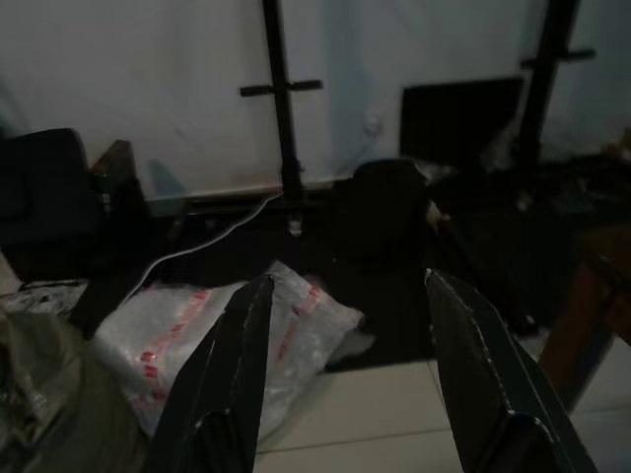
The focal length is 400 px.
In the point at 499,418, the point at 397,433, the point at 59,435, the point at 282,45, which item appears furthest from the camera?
the point at 282,45

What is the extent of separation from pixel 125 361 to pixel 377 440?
56.5cm

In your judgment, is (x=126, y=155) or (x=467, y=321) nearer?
(x=467, y=321)

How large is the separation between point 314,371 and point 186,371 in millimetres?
967

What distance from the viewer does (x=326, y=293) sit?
1233 millimetres

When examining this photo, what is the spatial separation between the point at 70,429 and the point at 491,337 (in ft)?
2.650

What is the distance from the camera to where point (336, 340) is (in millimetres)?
1071

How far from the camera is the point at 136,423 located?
0.857 m

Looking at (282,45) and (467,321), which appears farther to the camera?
(282,45)

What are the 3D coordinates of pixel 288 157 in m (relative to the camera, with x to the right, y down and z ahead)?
(-0.113, -0.272, 1.385)

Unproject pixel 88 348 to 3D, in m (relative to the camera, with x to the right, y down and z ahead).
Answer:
(-0.470, 0.224, 0.815)

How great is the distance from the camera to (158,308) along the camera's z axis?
0.965 m

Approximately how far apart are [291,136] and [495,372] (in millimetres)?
1335

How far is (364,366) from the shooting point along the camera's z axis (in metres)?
1.046

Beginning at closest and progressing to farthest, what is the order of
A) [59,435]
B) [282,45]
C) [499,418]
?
[499,418] < [59,435] < [282,45]

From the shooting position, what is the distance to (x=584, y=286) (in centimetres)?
43.2

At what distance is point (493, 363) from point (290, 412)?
96.1 centimetres

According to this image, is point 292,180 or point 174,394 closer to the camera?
point 174,394

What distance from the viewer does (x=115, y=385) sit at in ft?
2.694

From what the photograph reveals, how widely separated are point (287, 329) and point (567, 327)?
0.636 metres

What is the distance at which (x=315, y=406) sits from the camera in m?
0.965

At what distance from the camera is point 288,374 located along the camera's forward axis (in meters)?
0.955

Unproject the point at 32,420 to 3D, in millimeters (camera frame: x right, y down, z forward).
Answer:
(-460, 290, 646)
